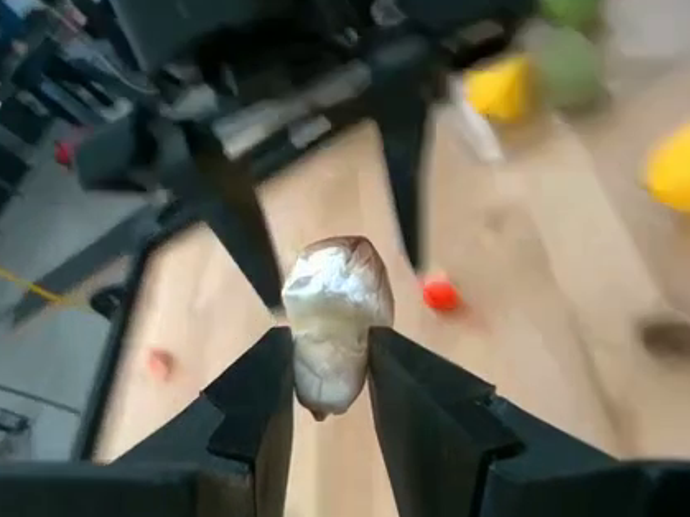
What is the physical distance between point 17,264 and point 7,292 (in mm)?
514

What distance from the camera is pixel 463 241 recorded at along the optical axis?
0.421 meters

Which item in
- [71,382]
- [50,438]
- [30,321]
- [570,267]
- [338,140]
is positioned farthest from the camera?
[30,321]

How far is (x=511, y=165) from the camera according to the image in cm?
43.7

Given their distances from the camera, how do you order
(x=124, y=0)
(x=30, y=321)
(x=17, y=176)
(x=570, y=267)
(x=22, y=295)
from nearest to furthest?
(x=124, y=0) < (x=570, y=267) < (x=30, y=321) < (x=22, y=295) < (x=17, y=176)

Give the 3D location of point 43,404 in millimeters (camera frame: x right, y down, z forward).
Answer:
(-1606, 779, 2657)

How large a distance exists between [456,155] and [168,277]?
1.317ft

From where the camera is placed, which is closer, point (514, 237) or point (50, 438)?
point (514, 237)

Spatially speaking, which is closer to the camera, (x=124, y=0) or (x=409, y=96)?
(x=124, y=0)

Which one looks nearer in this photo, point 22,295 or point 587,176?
point 587,176

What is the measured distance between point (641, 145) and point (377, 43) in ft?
0.817

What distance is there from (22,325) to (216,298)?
368.0cm

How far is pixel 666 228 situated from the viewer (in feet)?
1.097

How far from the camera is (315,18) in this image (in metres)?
0.197

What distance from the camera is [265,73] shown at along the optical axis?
205 millimetres

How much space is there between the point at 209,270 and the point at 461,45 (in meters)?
0.474

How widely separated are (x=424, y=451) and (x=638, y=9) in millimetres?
489

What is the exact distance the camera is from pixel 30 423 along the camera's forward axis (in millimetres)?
2618

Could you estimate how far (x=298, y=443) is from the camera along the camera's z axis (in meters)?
0.400

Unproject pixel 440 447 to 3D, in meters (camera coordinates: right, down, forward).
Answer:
(0.013, 0.026, 0.074)

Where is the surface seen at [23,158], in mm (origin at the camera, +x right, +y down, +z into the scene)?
(-2935, -915, 4568)

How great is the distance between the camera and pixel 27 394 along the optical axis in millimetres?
2762

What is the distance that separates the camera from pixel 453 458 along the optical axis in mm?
70
